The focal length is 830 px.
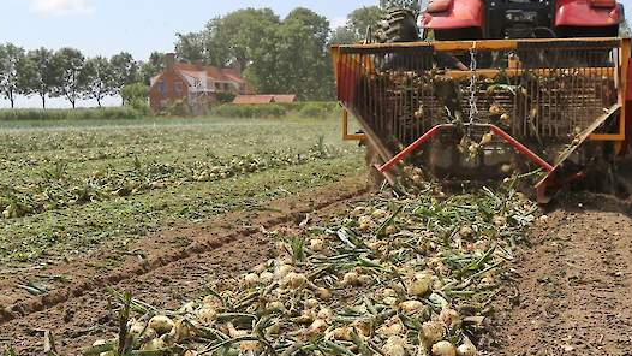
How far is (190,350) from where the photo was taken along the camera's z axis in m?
4.00

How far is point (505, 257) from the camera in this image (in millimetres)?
5935

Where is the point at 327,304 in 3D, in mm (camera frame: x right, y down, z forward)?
(67, 748, 4902)

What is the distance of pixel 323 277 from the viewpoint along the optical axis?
549 centimetres

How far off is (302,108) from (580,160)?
1834 inches

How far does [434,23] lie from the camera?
921cm

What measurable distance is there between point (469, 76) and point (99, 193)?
4.49m

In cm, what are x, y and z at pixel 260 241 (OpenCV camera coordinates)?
(-48, 54, 714)

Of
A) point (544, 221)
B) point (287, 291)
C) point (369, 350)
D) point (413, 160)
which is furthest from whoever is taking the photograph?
point (413, 160)

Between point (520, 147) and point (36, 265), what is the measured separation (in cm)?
454

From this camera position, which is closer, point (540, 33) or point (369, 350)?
point (369, 350)

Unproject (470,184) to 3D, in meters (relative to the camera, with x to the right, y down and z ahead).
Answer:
(1.57, 0.07, 8.48)

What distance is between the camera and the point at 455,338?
4.22m

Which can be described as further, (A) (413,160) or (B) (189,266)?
(A) (413,160)

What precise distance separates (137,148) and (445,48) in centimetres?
1079

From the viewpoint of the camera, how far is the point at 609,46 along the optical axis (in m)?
8.12

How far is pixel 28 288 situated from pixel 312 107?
1873 inches

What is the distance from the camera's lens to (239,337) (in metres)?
4.04

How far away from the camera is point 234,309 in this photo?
15.3ft

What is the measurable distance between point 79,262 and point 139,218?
1.81 meters

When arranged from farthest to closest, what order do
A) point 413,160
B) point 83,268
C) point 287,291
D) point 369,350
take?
point 413,160, point 83,268, point 287,291, point 369,350

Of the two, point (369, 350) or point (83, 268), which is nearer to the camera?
point (369, 350)

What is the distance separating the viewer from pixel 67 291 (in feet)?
18.1
